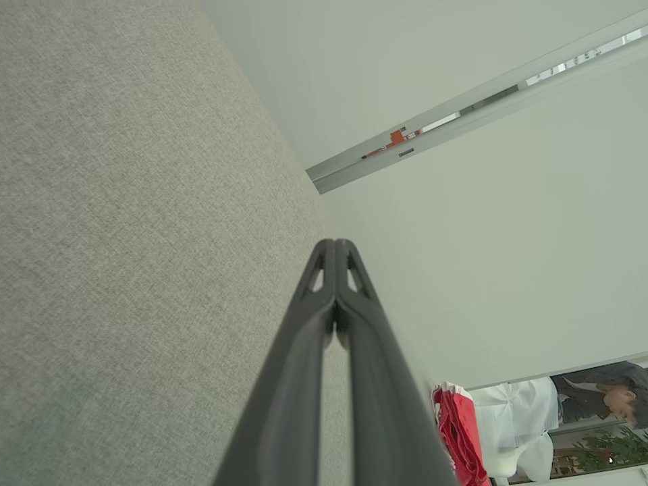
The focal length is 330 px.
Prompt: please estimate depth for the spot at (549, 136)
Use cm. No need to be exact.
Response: I'd say 68 centimetres.

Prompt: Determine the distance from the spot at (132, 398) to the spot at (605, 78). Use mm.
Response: It's about 879 millimetres.

